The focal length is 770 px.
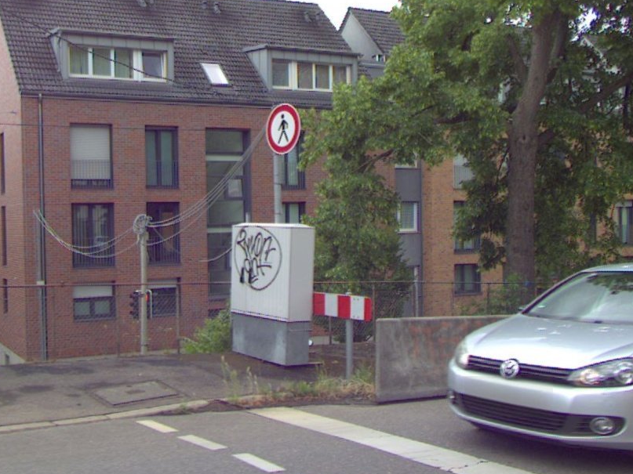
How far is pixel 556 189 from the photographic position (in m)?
17.7

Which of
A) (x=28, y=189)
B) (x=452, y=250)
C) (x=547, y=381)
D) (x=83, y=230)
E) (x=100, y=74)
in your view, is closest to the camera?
(x=547, y=381)

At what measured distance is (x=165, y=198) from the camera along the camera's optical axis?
2894 cm

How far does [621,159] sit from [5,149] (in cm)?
2070

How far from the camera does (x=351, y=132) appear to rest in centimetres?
1616

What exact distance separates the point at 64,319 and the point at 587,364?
22971mm

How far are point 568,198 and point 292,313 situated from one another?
10136mm

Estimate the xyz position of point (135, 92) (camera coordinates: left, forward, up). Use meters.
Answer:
(6.67, 27.78, 5.11)

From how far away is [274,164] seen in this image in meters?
31.6

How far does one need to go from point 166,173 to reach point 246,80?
536 cm

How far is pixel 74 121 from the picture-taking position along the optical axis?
26.8 metres

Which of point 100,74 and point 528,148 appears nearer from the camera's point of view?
point 528,148

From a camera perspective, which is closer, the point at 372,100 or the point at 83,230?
the point at 372,100

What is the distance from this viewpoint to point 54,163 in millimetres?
26205

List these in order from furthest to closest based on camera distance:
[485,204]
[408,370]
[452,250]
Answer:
[452,250]
[485,204]
[408,370]

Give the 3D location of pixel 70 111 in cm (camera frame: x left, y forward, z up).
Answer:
(876, 2649, 432)

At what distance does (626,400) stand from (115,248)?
23.4m

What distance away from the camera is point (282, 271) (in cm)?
911

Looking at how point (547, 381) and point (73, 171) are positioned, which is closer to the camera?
point (547, 381)

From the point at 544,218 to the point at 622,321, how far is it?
12.1 m

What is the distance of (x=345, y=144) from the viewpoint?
1629cm

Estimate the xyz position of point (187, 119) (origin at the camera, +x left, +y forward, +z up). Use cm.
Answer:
(495, 2914, 431)

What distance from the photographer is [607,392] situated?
622cm
